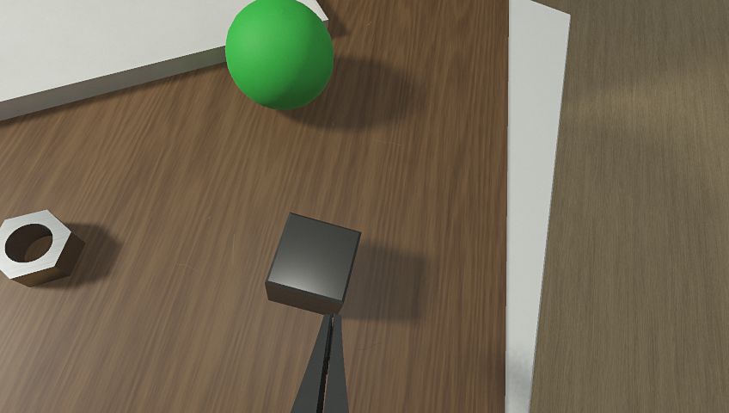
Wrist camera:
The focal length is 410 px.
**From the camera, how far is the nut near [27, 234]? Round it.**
The distance from the camera to the nut near [27, 234] is 21 centimetres.

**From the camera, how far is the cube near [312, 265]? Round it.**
The cube near [312, 265] sits 20 centimetres from the camera.

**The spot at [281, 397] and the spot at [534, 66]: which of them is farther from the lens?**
Comparing the spot at [281, 397] with the spot at [534, 66], the object at greater depth is the spot at [534, 66].

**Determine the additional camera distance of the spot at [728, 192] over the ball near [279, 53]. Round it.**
Along the optical axis, the spot at [728, 192] is offset behind the ball near [279, 53] by 96 centimetres.

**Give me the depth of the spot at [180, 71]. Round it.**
The z-distance from the camera to the spot at [180, 71] is 28 centimetres.

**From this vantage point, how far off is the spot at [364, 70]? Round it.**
In this image, the depth of the spot at [364, 70] is roughly 31 centimetres.

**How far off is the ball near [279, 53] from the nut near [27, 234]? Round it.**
From the nut near [27, 234] to the ball near [279, 53] it is 16 centimetres.

